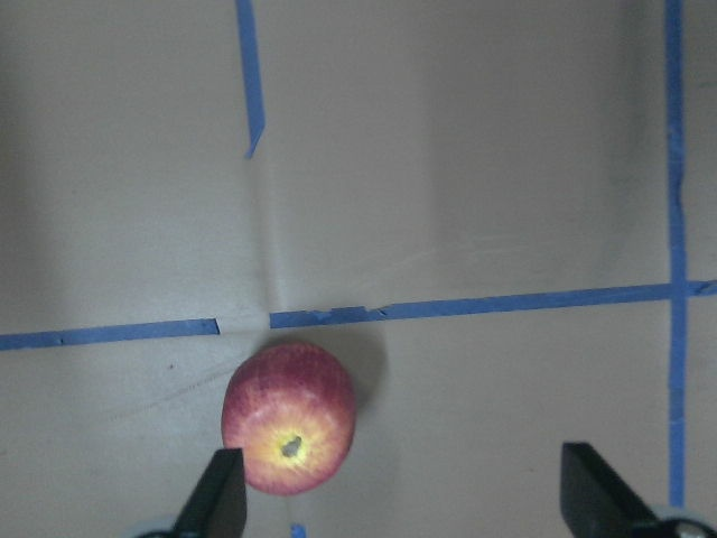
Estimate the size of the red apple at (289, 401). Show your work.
Actual span ≈ 7.9 cm
Edge pixels: (289, 344), (289, 494)
Span in the image = 494 − 344 = 150 px
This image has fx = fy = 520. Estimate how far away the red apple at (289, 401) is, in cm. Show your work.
Distance from the camera = focal length × actual span ÷ span in the image = 520 × 7.9 ÷ 150 = 27.4 cm
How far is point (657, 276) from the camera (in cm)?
31.2
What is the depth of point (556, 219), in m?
0.31
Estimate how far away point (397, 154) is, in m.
0.30
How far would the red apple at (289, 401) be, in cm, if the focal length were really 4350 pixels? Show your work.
Distance from the camera = focal length × actual span ÷ span in the image = 4350 × 7.9 ÷ 150 = 229.1 cm
